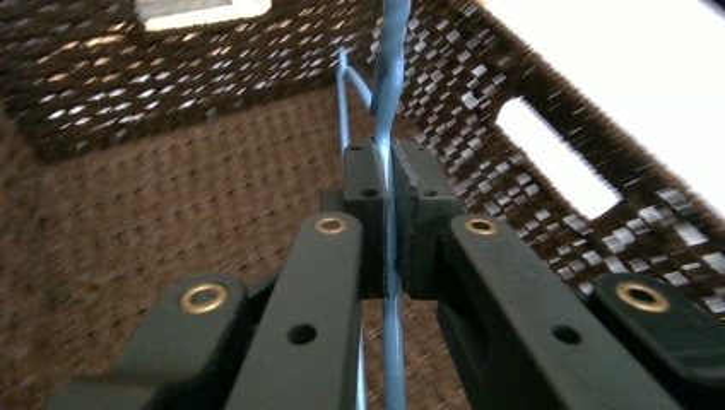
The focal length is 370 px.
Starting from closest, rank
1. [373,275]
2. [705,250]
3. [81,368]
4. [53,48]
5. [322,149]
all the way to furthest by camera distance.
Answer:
[373,275]
[705,250]
[81,368]
[53,48]
[322,149]

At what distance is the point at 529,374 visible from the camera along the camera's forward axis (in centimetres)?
5.1

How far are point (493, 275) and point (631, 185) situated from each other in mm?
147

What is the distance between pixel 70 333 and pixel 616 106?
0.48 meters

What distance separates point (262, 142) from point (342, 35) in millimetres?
110

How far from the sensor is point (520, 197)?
0.23 meters

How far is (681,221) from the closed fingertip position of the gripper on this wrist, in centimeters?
14.1

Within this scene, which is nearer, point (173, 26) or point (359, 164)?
point (359, 164)

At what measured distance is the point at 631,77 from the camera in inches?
16.05

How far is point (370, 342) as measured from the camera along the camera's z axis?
0.701ft

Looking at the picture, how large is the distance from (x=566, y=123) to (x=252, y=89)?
222mm

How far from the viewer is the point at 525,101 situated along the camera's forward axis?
0.20m

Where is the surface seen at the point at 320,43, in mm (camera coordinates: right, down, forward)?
(-33, -128, 293)

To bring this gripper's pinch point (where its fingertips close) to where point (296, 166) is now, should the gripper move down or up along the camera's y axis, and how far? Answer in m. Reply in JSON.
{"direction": "up", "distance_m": 0.023}

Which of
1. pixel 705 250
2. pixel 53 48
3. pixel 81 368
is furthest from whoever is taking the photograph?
pixel 53 48

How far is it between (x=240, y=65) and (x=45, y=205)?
15.2cm

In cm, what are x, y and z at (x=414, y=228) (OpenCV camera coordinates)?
(1.2, 0.5, 8.9)

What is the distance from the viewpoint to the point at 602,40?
17.27 inches

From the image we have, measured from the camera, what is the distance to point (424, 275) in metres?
0.09

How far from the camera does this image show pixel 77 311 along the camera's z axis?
194 mm

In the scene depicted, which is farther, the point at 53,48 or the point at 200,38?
the point at 200,38

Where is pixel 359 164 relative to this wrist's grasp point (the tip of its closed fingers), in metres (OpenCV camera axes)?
(-0.005, -0.007, -0.001)

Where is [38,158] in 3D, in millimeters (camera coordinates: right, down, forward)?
(-206, -30, 233)

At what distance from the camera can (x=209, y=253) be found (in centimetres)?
22.3

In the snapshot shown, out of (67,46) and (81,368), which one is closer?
(81,368)

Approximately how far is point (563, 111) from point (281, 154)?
0.18 meters

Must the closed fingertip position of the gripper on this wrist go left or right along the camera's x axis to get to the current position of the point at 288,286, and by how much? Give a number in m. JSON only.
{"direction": "left", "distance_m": 0.017}
